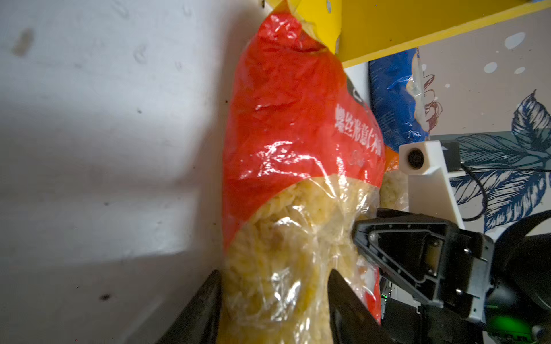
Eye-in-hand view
(1) Give the depth of the blue pasta bag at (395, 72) relative to the camera. Reply in plain English.
Solution: Somewhere near 292 mm.
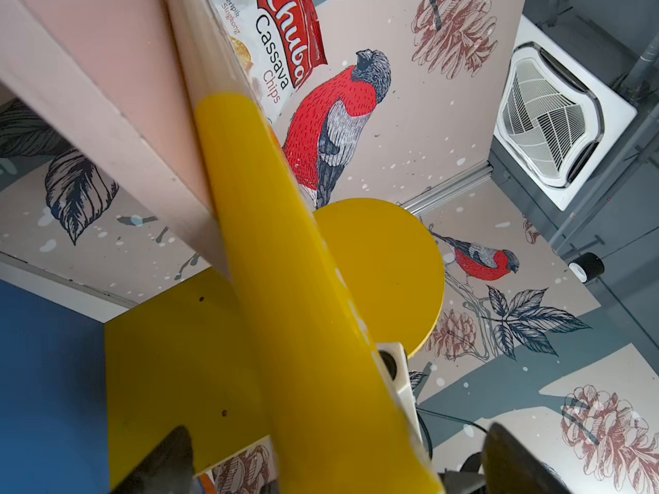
(2) Give the depth of the inner red pack relative to the camera. Reply in plain English.
Solution: Somewhere near 363 mm.
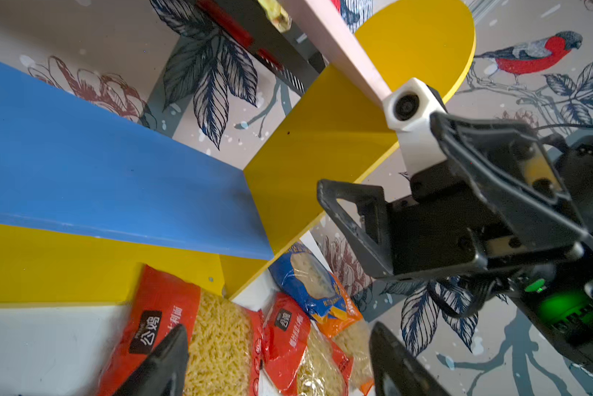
(3) Give the depth of the inner red pack at (172, 302) relative to the camera. Reply in plain English.
Solution: Somewhere near 346 mm.
